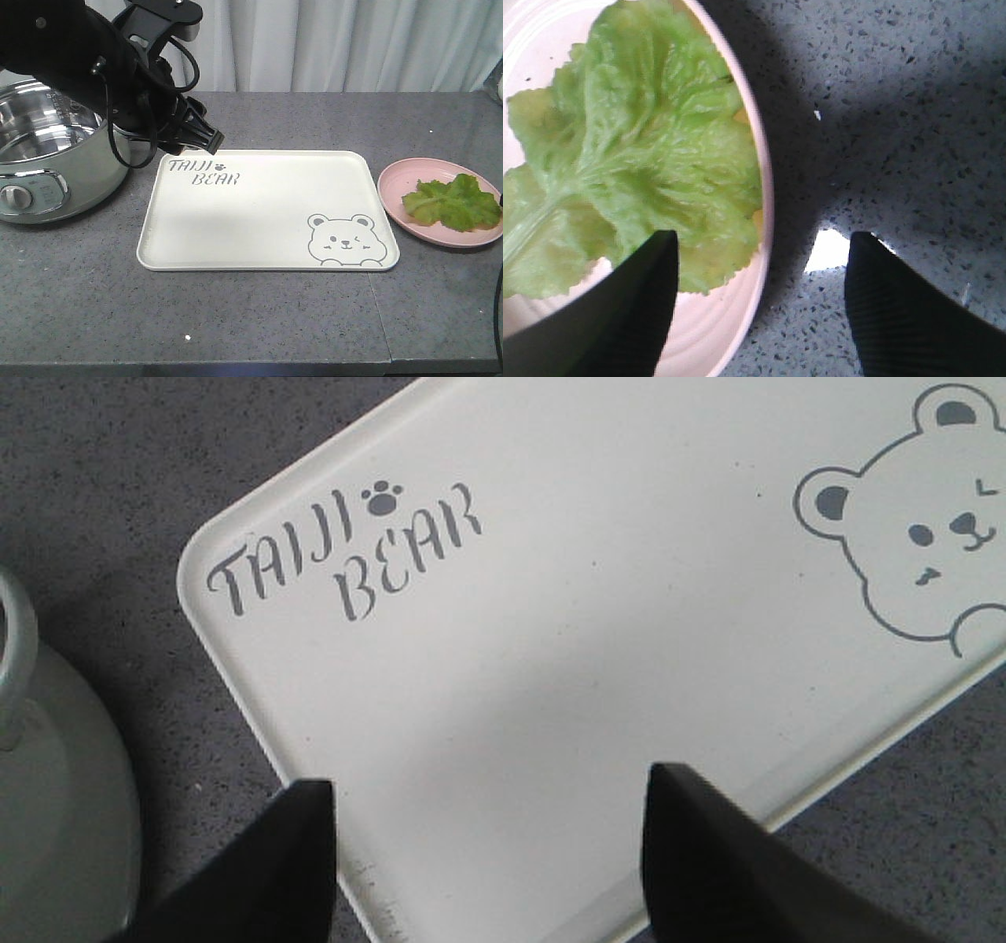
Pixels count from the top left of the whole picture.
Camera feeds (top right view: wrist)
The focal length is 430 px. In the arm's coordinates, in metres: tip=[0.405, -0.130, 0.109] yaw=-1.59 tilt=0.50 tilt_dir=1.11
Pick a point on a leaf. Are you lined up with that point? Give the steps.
Leaf: pixel (635, 144)
Where the gripper would land: (822, 217)
Offset right in the image: about -0.075 m
Offset up in the image: about 0.026 m
Image right, in the arm's axes = (cos(yaw), sin(yaw)) = (cos(-1.59), sin(-1.59)) = (-0.019, -1.000)
Image up, in the arm's axes = (-sin(yaw), cos(yaw)) = (1.000, -0.019)
Move = offset right * image right + offset up * image up = -0.075 * (-0.019, -1.000) + 0.026 * (1.000, -0.019) = (0.027, 0.075) m
New position = tip + move = (0.405, -0.130) + (0.027, 0.075) = (0.432, -0.055) m
Distance to move = sqrt(0.027^2 + 0.075^2) = 0.080 m
Lined up (within 0.02 m)? 0.080 >= 0.02, so no
